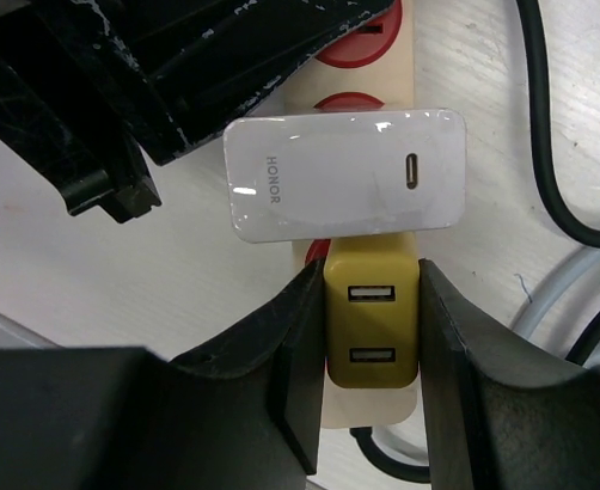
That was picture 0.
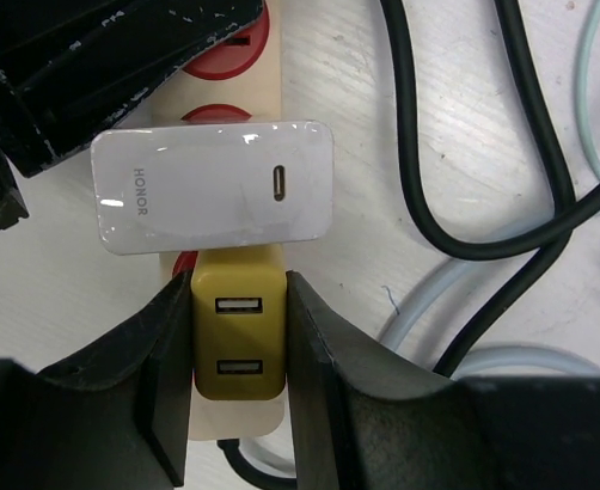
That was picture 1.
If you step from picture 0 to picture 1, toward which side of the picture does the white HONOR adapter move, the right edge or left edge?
left edge

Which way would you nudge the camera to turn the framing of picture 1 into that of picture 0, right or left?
left

